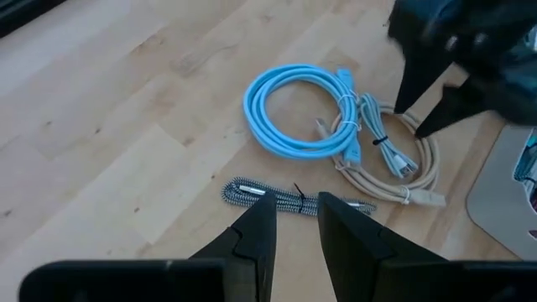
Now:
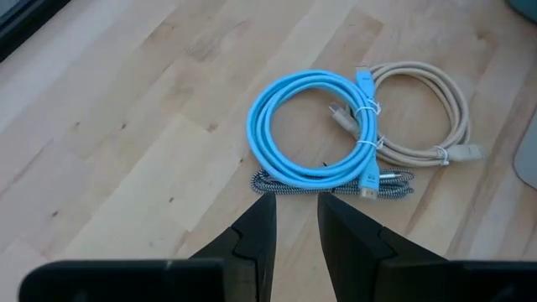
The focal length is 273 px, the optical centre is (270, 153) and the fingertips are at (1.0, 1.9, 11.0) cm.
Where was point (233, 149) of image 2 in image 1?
[206, 165]
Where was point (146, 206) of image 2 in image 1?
[109, 214]
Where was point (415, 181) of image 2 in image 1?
[377, 213]
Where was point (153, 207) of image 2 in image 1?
[115, 216]
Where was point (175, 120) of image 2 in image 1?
[152, 131]
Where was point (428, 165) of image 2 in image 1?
[391, 200]
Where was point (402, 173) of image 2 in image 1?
[366, 204]
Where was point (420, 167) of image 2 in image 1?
[384, 200]
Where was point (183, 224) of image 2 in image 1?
[145, 235]
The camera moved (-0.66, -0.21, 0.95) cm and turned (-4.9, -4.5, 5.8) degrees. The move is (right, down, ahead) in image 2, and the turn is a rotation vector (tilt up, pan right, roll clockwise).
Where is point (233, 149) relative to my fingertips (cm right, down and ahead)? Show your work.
Match in image 1: (206, 165)
Lens distortion: small
Without the rotation = (206, 165) rotated by (4.9, 4.5, -5.8) degrees = (229, 147)
Shift in x = 229 - 233 = -4 px, too small to triangulate
Depth by eye ~ 30.2 cm
Right of the camera = (x - centre x) * depth / focal length = (233 - 270) * 30.2 / 273 = -4.1 cm
Down from the camera = (y - centre y) * depth / focal length = (149 - 153) * 30.2 / 273 = -0.4 cm
From the fingertips = (right, down, depth) - fingertips = (-4.1, -0.4, 30.2) - (1.0, 1.9, 11.0) = (-5.1, -2.3, 19.2) cm
Between the fingers? no
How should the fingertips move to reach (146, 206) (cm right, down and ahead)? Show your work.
Match in image 1: (109, 214)
Lens distortion: small
Without the rotation = (109, 214) rotated by (4.9, 4.5, -5.8) degrees = (144, 202)
Shift in y = 202 - 206 = -4 px, too small to triangulate
Depth by eye ~ 28.2 cm
Right of the camera ~ -13.0 cm
Down from the camera ~ 5.5 cm
From the fingertips = (right, down, depth) - fingertips = (-13.0, 5.5, 28.2) - (1.0, 1.9, 11.0) = (-14.0, 3.6, 17.2) cm
Between the fingers? no
